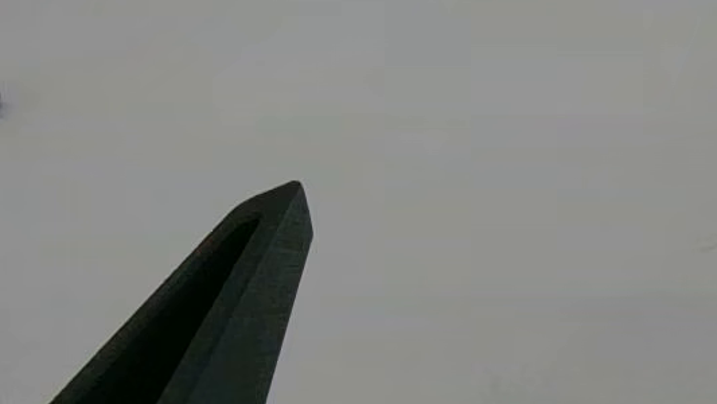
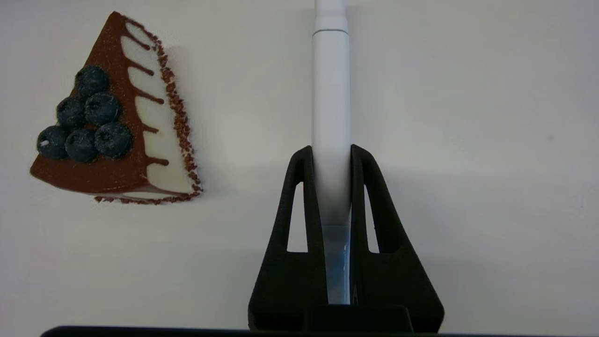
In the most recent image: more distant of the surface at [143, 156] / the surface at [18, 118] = surface at [18, 118]
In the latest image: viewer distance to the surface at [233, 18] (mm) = 201
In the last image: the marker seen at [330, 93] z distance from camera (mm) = 139
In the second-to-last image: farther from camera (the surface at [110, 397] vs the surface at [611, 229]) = surface at [611, 229]
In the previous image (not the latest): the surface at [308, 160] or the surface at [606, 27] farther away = surface at [606, 27]
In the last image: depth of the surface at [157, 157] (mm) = 152
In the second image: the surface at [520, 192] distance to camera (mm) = 151
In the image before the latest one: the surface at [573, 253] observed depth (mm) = 258
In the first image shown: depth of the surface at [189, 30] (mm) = 407
